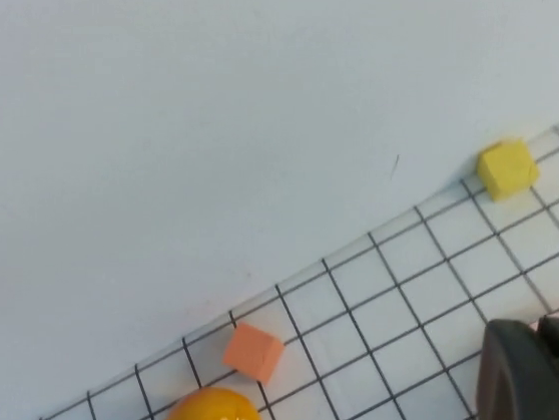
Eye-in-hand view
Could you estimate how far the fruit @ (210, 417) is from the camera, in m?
Close to 0.469 m.
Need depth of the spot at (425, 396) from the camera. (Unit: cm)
It's about 51.0 cm away.
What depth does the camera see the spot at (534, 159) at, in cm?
Around 57.4 cm.
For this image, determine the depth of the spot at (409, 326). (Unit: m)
Estimated at 0.538 m.
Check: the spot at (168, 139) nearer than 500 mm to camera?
Yes.
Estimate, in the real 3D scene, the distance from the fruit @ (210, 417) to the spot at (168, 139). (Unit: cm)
That's roughly 23.9 cm.
